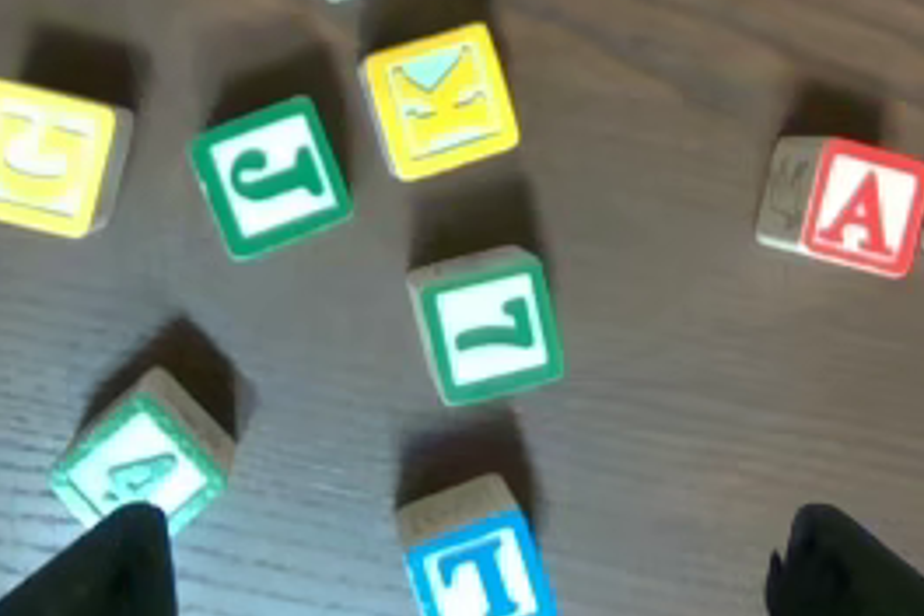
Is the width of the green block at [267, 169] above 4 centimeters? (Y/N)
N.

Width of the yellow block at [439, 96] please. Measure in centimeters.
About 3.1 centimeters.

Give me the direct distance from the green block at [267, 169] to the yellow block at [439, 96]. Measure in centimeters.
About 4.2 centimeters.

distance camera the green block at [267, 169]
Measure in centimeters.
About 25.8 centimeters.

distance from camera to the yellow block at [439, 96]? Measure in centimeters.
About 26.2 centimeters.

